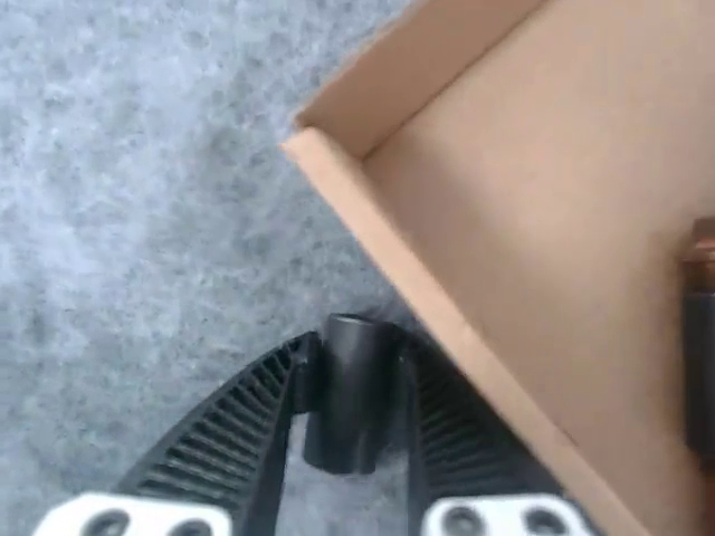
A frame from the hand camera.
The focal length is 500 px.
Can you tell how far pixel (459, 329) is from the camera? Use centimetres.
roughly 8.3 cm
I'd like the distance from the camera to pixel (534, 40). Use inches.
roughly 4.8 in
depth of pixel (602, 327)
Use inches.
roughly 4.6 in
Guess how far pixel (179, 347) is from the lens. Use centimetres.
roughly 13.1 cm
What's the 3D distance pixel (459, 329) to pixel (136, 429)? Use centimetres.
roughly 9.5 cm
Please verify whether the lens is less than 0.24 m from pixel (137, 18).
yes
